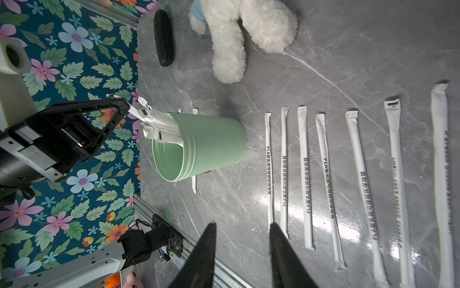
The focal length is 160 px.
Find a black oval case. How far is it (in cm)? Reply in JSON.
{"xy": [163, 38], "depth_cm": 49.3}
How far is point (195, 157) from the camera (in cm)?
25.4
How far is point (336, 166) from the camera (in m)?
0.254
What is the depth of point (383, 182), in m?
0.220
